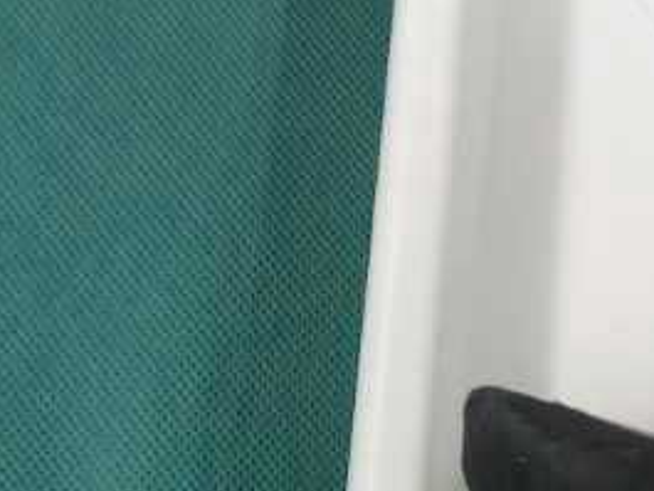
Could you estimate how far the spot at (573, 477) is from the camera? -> ~123 mm.
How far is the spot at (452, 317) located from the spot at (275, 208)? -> ~34 mm.
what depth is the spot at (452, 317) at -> ~263 mm.
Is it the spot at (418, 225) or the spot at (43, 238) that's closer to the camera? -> The spot at (418, 225).
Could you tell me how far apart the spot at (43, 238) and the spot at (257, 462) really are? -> ~49 mm.
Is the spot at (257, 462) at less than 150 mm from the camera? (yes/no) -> No.
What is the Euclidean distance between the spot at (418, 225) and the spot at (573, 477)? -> ~99 mm.
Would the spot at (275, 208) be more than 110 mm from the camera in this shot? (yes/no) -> Yes.
